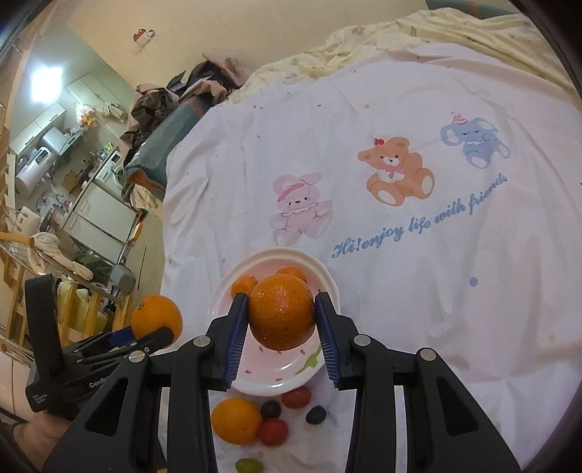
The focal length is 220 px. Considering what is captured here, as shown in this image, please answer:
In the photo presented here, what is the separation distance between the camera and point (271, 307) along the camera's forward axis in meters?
0.107

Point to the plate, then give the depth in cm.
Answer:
[329,280], 25.6 cm

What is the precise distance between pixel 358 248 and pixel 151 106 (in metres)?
0.900

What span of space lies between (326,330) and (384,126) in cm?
39.4

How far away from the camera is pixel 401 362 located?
0.211 ft

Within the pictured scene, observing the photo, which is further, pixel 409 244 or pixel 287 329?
pixel 409 244

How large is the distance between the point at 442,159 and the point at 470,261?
0.162 meters

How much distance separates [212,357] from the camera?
2.75 inches

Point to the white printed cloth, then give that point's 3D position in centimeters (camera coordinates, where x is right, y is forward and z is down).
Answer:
(418, 226), at (16.8, 24.1, -2.0)

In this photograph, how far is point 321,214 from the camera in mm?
328

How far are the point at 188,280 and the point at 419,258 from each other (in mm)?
370

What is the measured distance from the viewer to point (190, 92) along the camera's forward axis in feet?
2.480

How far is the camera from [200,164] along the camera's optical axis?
570 millimetres

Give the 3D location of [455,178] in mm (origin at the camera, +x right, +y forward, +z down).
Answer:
(237, 230, -88)

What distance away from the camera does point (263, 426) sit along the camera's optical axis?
0.192 m

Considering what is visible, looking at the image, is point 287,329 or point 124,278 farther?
point 124,278

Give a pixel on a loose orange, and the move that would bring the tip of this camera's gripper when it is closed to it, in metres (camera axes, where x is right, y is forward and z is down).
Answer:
(235, 420), offset (-0.053, 0.059, 0.163)

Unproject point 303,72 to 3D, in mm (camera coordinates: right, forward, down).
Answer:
(80, 681, -654)

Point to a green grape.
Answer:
[248,464]

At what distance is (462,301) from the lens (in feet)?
0.556

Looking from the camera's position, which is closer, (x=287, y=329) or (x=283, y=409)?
(x=287, y=329)
